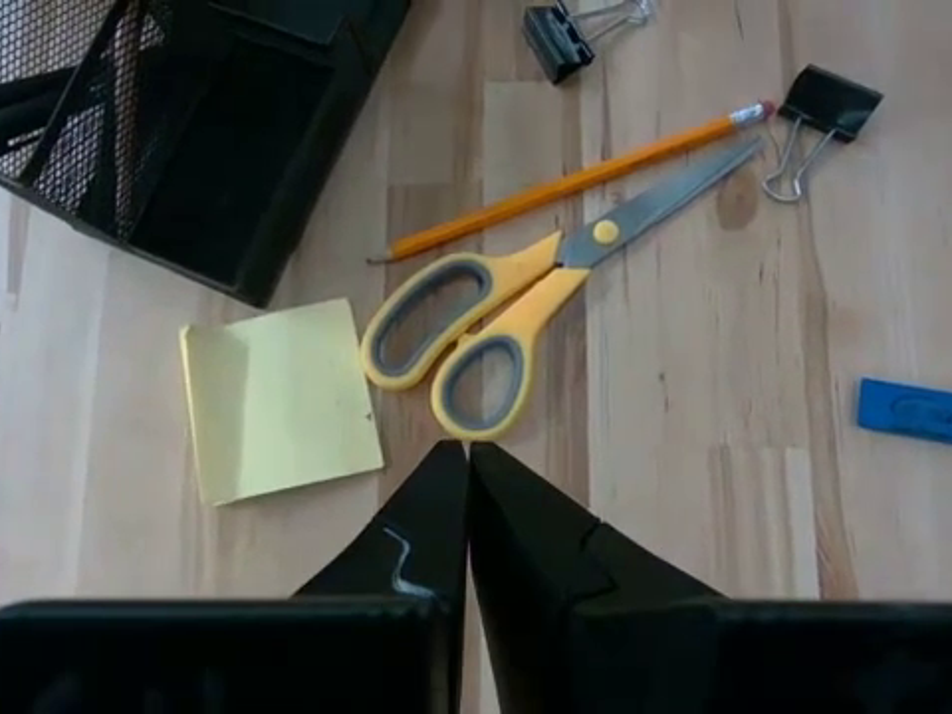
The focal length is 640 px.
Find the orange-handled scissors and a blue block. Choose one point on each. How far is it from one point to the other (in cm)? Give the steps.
Orange-handled scissors: pixel (544, 270), depth ≈ 27.4 cm
Blue block: pixel (905, 409), depth ≈ 25.0 cm
Offset across the image ≈ 14.9 cm
Depth offset = 27.4 - 25.0 = 2.4 cm
Distance = √(offset across the image² + depth offset²) = √(14.9² + 2.4²) = 15.1 cm
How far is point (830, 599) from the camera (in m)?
0.246
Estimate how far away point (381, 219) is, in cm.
29.0
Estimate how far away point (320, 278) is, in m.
0.289
